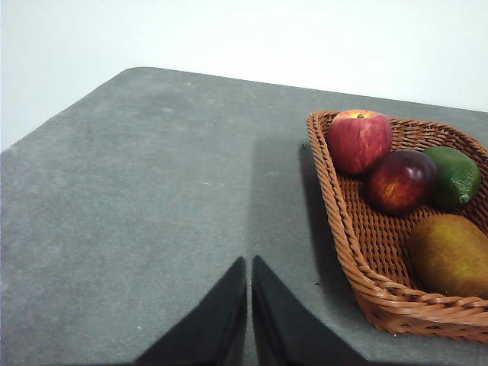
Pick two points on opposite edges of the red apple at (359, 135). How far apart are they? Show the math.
Actual size: about 7.1 cm
Endpoints: (359, 110), (359, 173)
Size in pixels = 173 - 110 = 63 px
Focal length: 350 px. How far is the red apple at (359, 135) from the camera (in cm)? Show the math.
Depth = focal length * actual size / size in pixels = 350 * 7.1 / 63 = 39.4 cm
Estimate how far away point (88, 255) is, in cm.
26.7
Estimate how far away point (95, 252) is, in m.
0.271
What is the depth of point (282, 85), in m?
0.705
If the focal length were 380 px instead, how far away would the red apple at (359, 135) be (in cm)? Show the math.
Depth = focal length * actual size / size in pixels = 380 * 7.1 / 63 = 42.8 cm
